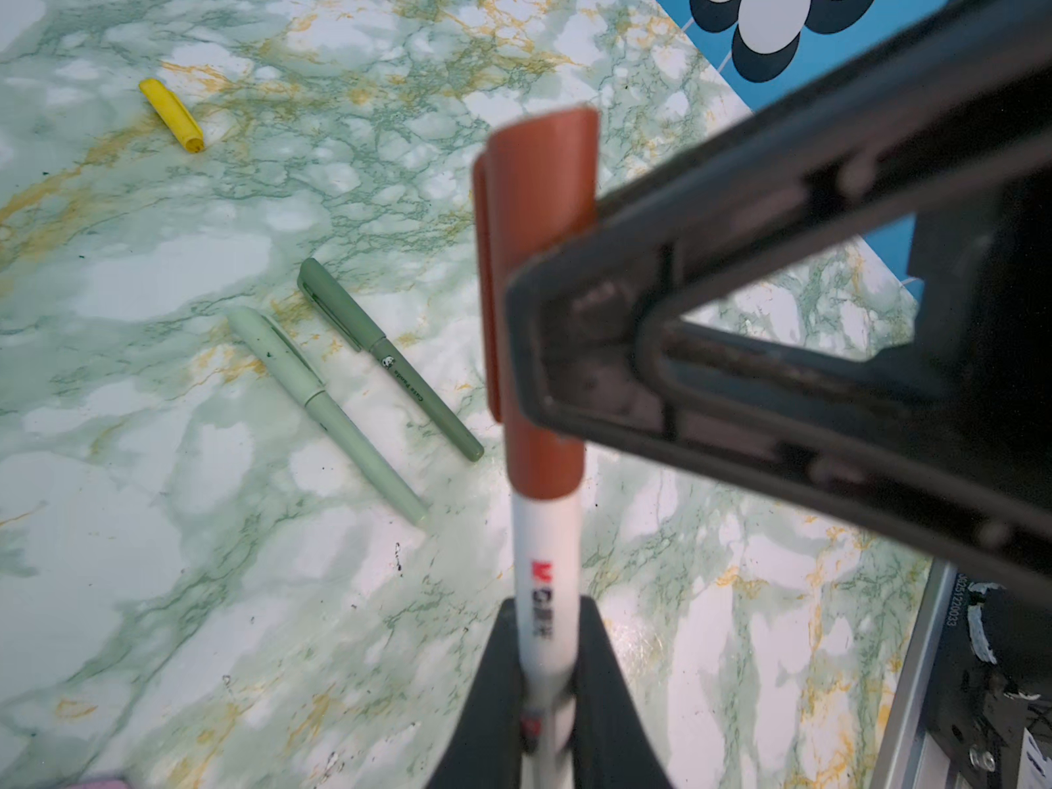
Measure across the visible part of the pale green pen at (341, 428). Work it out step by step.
Physical size ≈ 13.3 cm
Edge pixels: (239, 307), (420, 521)
Size in pixels = √((420 − 239)² + (521 − 307)²) = 280 px
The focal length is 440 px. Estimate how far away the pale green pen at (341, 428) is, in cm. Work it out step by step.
Distance = focal length × physical size / size in pixels = 440 × 13.3 / 280 = 20.9 cm
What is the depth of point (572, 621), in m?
0.070
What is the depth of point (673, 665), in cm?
24.5
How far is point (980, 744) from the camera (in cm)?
28.7
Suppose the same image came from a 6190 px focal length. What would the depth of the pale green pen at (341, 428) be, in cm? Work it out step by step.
Distance = focal length × physical size / size in pixels = 6190 × 13.3 / 280 = 294.0 cm
